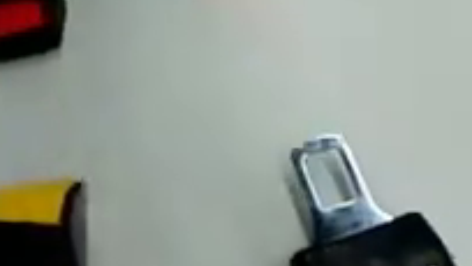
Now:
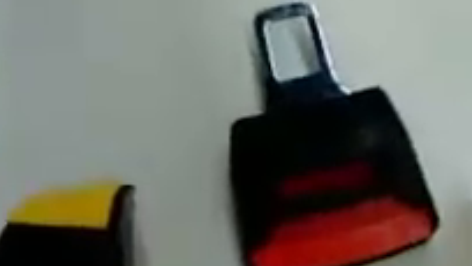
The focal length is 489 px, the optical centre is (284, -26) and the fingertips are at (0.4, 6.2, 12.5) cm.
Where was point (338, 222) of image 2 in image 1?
out of view
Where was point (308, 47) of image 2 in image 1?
[344, 178]
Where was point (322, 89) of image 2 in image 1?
[363, 215]
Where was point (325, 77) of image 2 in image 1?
[363, 204]
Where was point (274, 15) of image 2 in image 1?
[308, 149]
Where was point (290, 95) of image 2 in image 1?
[335, 223]
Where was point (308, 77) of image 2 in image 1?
[349, 206]
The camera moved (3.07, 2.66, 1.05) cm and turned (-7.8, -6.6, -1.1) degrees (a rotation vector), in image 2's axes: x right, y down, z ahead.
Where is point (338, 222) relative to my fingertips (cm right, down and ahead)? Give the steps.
In image 1: out of view, so can't triangulate
Estimated depth: about 10.0 cm
Right of the camera: about 1.2 cm
Down from the camera: about 5.6 cm
Offset = (right, down, depth) - fingertips = (1.2, 5.6, 10.0) - (0.4, 6.2, 12.5) = (0.8, -0.6, -2.5) cm
Is that point where the fingertips would close? maybe
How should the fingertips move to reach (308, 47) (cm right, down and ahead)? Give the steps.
In image 1: (344, 178)
Lens distortion: large, but it mostly cancels out here
Without the rotation = (344, 178) rotated by (7.8, 6.6, 1.1) degrees = (395, 108)
Parallax in x = 395 - 308 = 87 px
Pixels from centre = 395 - 284 = 111 px
Depth = (focal length * move right - pixels from centre * move ahead) / parallax = (489 * 3.07 - 111 * 1.05) / 87 = (1501.23 - 116.55) / 87 = 1384.68 / 87 = 15.9 cm
Right of the camera = (x - centre x) * depth / focal length = (308 - 284) * 15.9 / 489 = 0.8 cm
Down from the camera = (y - centre y) * depth / focal length = (47 - (-26)) * 15.9 / 489 = 2.4 cm
Offset = (right, down, depth) - fingertips = (0.8, 2.4, 15.9) - (0.4, 6.2, 12.5) = (0.4, -3.8, 3.4) cm
Is that point where the fingertips would close? no
